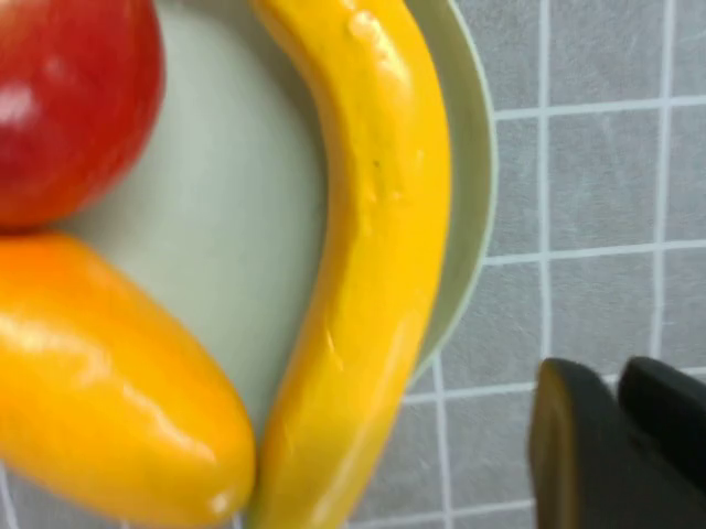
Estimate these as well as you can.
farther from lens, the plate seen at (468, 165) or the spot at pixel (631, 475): the plate seen at (468, 165)
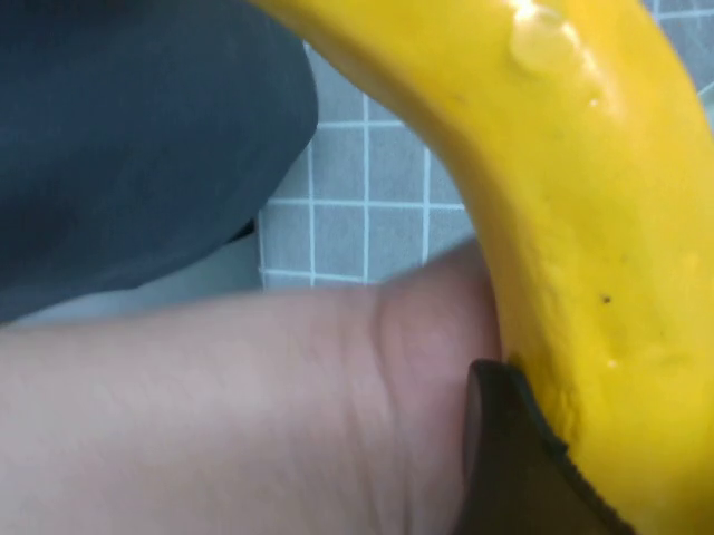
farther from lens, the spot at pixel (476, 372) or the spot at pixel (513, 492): the spot at pixel (476, 372)
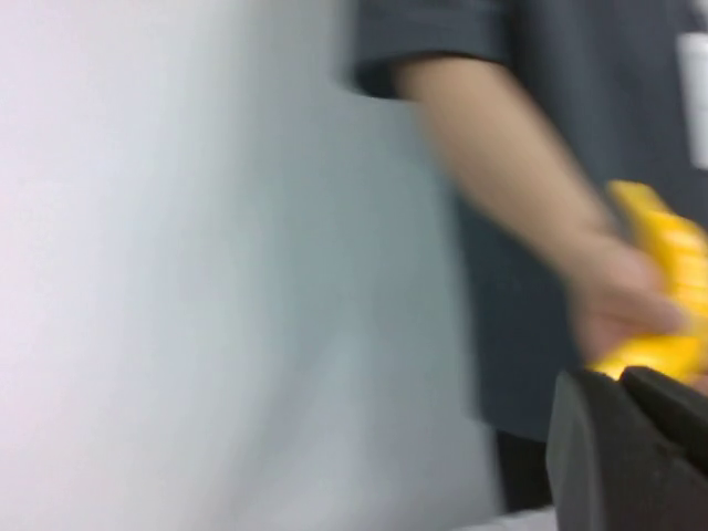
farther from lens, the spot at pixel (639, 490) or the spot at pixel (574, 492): the spot at pixel (574, 492)
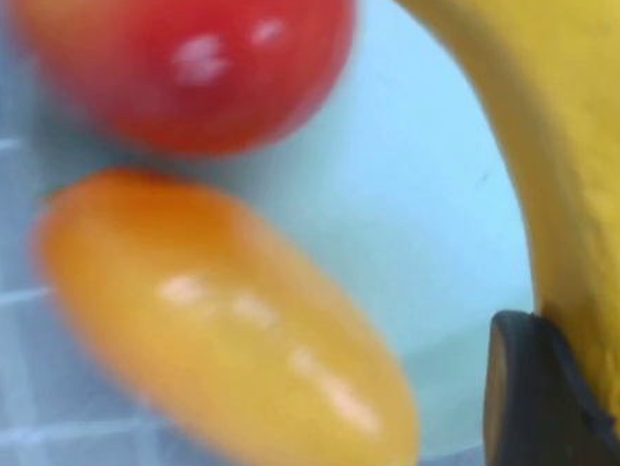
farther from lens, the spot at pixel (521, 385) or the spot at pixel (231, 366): the spot at pixel (231, 366)
